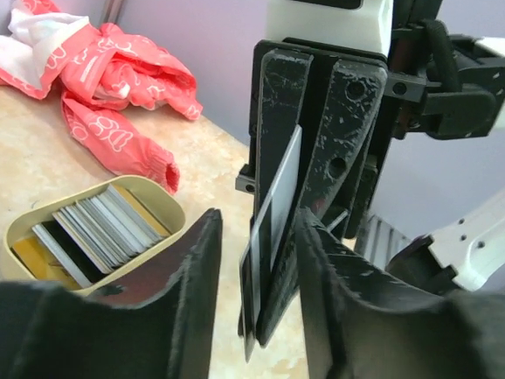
TCP lateral offset to the card holder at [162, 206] - 4.6 in to the left
end effector to the card holder axial - 7.2 in
